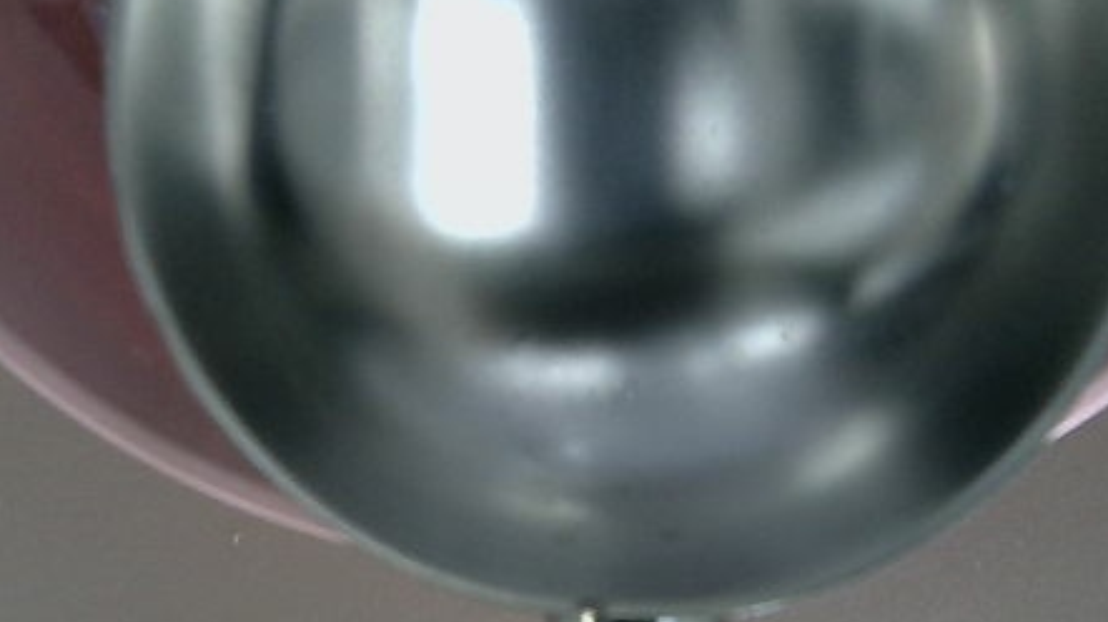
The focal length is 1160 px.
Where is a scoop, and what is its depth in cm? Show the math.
Position in the image: (645, 267)
Endpoints: (191, 381), (1081, 381)
Size in the image = 1081 - 191 = 890 px
Physical size: about 8.8 cm
Distance from the camera = focal length * physical size / size in the image = 1160 * 8.8 / 890 = 11.5 cm
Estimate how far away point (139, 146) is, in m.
0.109
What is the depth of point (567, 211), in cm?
11.3
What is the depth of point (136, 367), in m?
0.138
